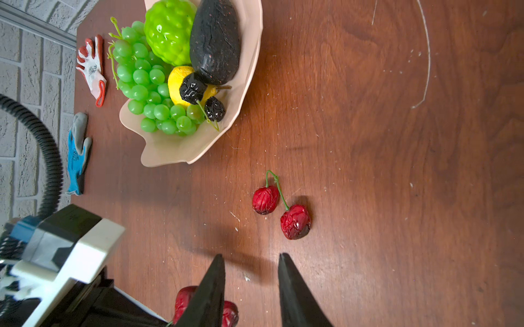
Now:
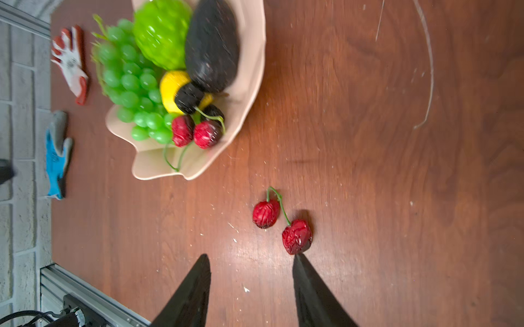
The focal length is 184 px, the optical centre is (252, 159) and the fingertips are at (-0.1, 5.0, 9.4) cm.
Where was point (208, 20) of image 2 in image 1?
[210, 15]
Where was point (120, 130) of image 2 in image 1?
[131, 122]
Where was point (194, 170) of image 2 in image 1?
[195, 155]
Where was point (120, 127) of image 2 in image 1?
[131, 120]
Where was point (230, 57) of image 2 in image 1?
[231, 49]
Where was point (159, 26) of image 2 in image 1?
[167, 24]
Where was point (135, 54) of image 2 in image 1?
[146, 52]
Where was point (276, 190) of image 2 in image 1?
[276, 176]
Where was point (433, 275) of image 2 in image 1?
[437, 259]
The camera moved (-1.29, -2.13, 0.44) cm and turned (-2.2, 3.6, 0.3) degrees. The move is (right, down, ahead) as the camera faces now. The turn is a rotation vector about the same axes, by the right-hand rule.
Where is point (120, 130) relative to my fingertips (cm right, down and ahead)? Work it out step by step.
In image 1: (131, 122)
Lens distortion: small, but non-square pixels can throw off triangulation
Depth by eye ≈ 25.5 cm
Right of the camera ≈ -18.3 cm
Down from the camera ≈ -3.8 cm
From the fingertips = (right, down, depth) − fingertips = (-18.3, -3.8, 25.5) − (-0.1, 5.0, 9.4) = (-18.2, -8.8, 16.1) cm
If I closed now, would that point be between the fingertips? no
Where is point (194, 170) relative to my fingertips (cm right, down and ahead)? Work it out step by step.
In image 1: (195, 155)
Lens distortion: small
With the camera's turn undone = (195, 155) rotated by (2.2, -3.6, -0.3) degrees = (182, 148)
Parallax in y = 148 − 170 = -22 px
Pixels from centre = 148 − 159 = -11 px
Depth = (focal length × move down − pixels from centre × move ahead) / parallax = (184 × (-2.13) − (-11) × 0.44) / (-22) = (-391.92 − (-4.84)) / (-22) = -387.08 / (-22) = 17.6 cm
Right of the camera = (x − centre x) × depth / focal length = (194 − 252) × 17.6 / 184 = -5.5 cm
Down from the camera = (y − centre y) × depth / focal length = (170 − 159) × 17.6 / 184 = 1.1 cm
From the fingertips = (right, down, depth) − fingertips = (-5.5, 1.1, 17.6) − (-0.1, 5.0, 9.4) = (-5.4, -3.9, 8.2) cm
If I closed now, would that point be between the fingertips? no
